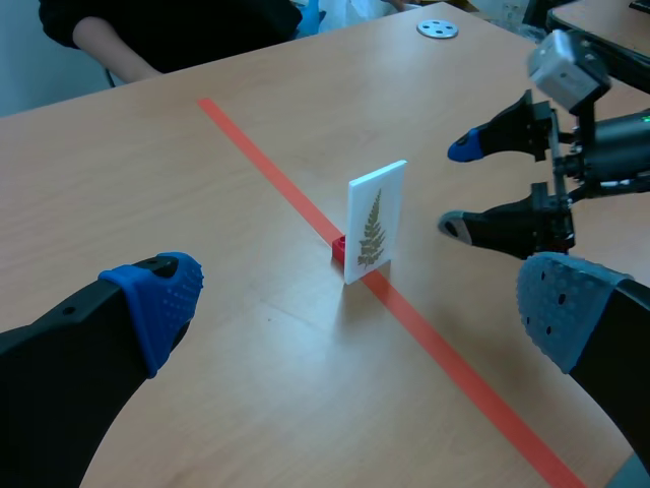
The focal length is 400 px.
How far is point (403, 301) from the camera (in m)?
0.357
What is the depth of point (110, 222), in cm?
40.0
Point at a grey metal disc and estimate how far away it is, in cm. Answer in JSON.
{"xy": [439, 29], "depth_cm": 73.5}
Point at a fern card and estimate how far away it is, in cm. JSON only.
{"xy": [376, 192], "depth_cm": 30.3}
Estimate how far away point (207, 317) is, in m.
0.337
